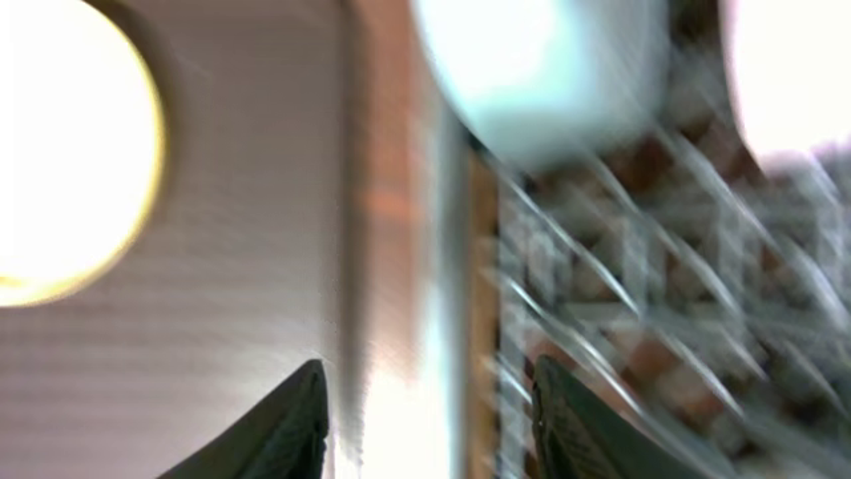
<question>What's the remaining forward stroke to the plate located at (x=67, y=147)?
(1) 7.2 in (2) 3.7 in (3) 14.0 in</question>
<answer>(1)</answer>
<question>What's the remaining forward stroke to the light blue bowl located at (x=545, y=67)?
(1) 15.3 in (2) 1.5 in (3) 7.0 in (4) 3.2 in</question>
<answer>(4)</answer>
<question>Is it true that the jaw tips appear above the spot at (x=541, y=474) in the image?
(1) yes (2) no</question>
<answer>(1)</answer>
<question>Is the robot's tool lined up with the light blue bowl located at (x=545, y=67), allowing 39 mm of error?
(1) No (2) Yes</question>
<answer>(1)</answer>
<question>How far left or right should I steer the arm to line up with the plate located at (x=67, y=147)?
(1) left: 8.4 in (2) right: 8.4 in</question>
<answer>(1)</answer>
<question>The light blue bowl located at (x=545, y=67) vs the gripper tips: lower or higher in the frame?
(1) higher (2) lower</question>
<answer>(1)</answer>
